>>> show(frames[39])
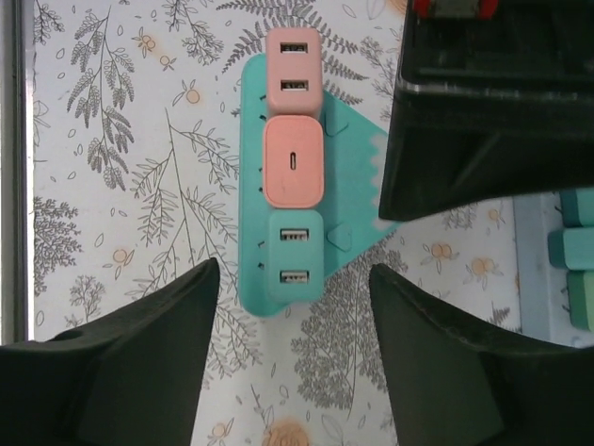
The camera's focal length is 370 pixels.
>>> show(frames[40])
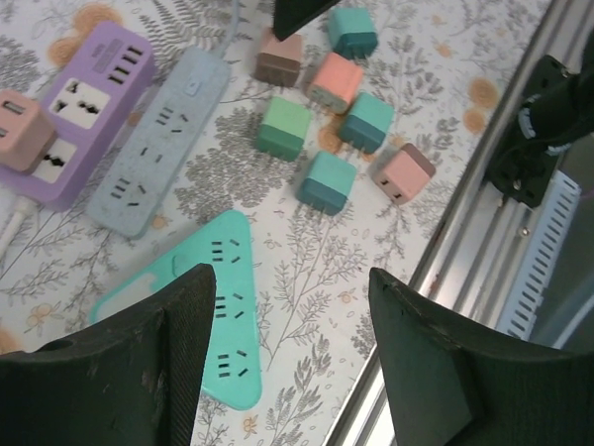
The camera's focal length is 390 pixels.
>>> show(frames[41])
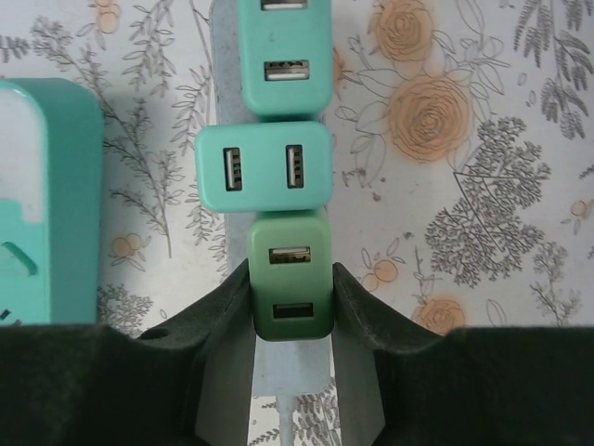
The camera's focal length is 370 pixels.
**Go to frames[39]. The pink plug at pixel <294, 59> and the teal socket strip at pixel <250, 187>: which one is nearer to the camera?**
the pink plug

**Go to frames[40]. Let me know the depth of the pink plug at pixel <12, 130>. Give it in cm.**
24 centimetres

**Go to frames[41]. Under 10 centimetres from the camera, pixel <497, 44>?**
no

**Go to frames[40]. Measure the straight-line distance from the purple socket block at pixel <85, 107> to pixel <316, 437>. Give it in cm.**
32 centimetres

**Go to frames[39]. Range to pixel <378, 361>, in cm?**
25 centimetres

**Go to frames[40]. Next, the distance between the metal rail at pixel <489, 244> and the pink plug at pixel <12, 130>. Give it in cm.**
42 centimetres

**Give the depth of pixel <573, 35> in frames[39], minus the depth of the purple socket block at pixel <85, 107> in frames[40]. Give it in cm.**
-22 centimetres

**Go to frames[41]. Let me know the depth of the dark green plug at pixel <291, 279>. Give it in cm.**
11 centimetres

